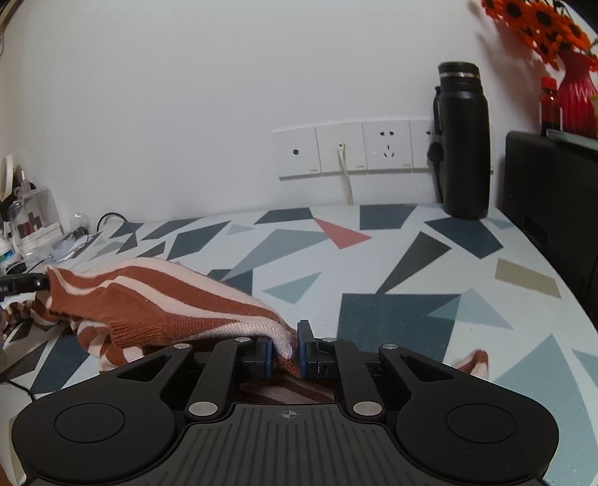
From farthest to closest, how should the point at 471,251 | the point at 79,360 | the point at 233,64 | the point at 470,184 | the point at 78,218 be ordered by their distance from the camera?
the point at 78,218
the point at 233,64
the point at 470,184
the point at 471,251
the point at 79,360

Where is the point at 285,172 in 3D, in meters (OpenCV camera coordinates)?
(-0.001, -0.168, 0.527)

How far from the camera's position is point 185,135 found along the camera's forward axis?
54.4 centimetres

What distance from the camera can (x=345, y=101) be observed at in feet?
1.433

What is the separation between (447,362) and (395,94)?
17.33 inches

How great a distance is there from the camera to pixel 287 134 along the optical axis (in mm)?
491

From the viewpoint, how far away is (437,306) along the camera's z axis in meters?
0.226

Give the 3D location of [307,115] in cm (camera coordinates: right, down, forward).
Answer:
(4.0, -26.3, 46.7)

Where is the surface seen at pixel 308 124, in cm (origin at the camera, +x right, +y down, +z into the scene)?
(4.0, -24.7, 47.4)

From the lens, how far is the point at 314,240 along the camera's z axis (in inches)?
15.69

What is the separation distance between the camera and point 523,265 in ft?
0.792

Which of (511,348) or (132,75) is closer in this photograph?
(511,348)

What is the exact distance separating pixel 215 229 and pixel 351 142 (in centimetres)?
30.0

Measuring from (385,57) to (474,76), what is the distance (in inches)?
6.70

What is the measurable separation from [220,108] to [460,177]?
1.514 ft

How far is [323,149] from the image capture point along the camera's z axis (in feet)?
1.596

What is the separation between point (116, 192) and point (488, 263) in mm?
845

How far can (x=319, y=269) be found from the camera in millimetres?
324

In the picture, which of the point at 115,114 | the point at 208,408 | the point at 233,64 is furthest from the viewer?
the point at 115,114

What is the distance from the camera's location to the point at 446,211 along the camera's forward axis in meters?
0.408

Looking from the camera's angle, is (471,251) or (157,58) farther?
(157,58)

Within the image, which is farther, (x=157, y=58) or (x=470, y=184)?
(x=157, y=58)

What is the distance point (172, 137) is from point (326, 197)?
370 mm
